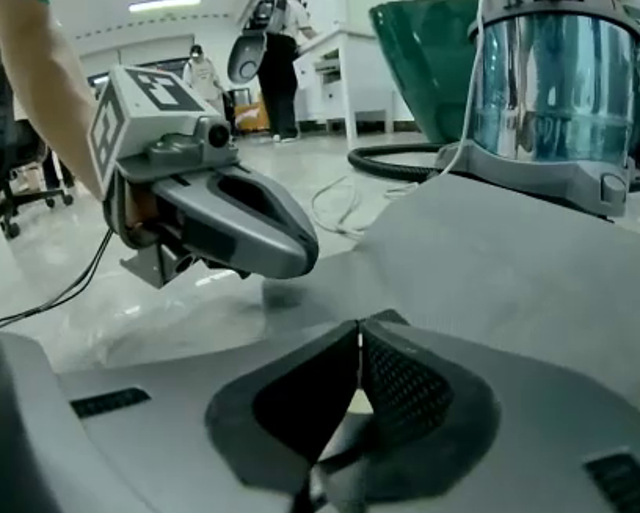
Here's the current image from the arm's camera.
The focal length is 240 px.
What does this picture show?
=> A wrist-level view over a gripper's dark jaws shows a person's arm with another grey gripper device, near a shiny appliance with a clear teal container, in a bright room with people in the background.
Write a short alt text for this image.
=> A hand-held grey gripper seen from another gripper's camera in a bright indoor workspace.
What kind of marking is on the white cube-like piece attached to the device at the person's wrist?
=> Black-and-white square marker patterns
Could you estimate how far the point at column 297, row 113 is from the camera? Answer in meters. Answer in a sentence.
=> Relative to the camera, the point at column 297, row 113 sits at a depth of 1.927 meters.
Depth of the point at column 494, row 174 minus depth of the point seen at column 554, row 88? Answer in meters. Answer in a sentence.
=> The camera's distance to the point at column 494, row 174 is greater than its distance to the point seen at column 554, row 88 by 0.134 meters.
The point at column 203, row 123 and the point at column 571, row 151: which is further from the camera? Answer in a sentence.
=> Comparing the point at column 571, row 151 and the point at column 203, row 123, the more distant object is the point at column 571, row 151.
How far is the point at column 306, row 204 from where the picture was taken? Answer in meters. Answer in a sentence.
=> The point at column 306, row 204 has a depth from the camera of 0.464 meters.
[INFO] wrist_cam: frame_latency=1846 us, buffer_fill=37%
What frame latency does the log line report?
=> 1846 us
